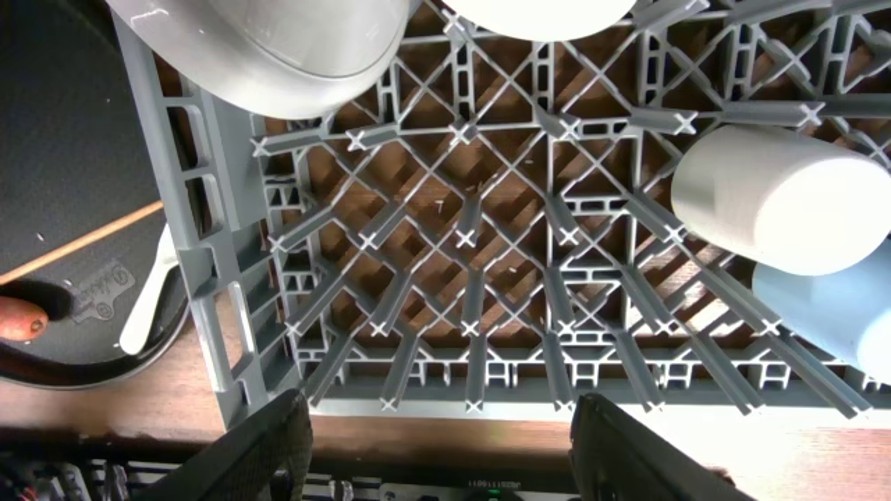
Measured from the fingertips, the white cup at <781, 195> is 7 inches away.
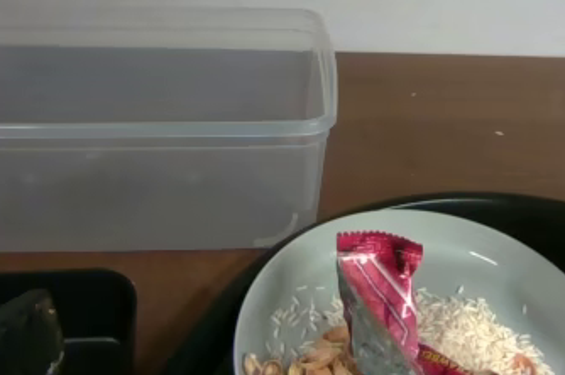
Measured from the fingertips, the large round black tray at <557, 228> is 12 inches away.
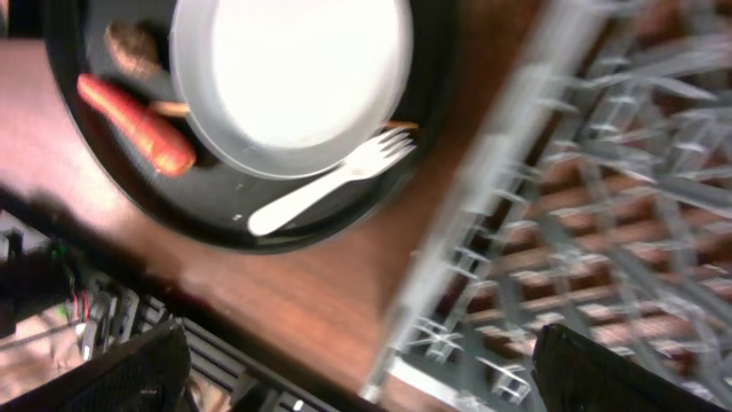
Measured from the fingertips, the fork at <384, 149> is 8 inches away.
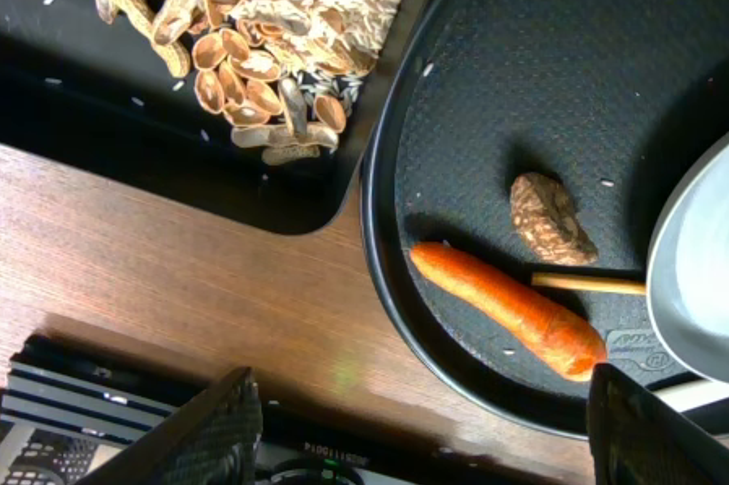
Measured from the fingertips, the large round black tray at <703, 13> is 8 inches away.
